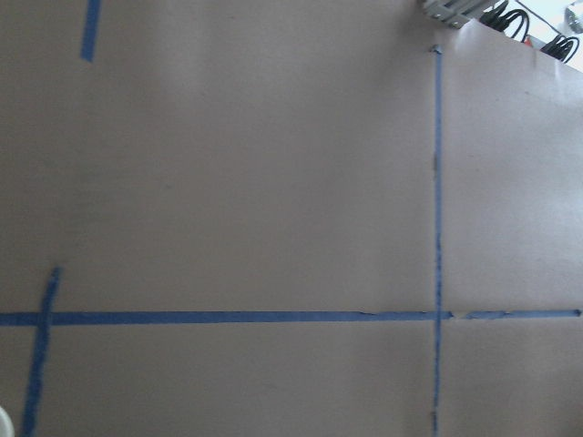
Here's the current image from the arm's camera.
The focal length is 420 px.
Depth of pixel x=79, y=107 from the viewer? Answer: Looks like 13.1 inches.
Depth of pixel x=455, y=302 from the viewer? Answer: Looks like 18.4 inches.
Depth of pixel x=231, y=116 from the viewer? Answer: Looks like 15.2 inches.
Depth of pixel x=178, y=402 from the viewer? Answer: Looks like 13.2 inches.
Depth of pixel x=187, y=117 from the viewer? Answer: Looks like 14.5 inches.
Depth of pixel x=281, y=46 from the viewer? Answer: Looks like 16.5 inches.
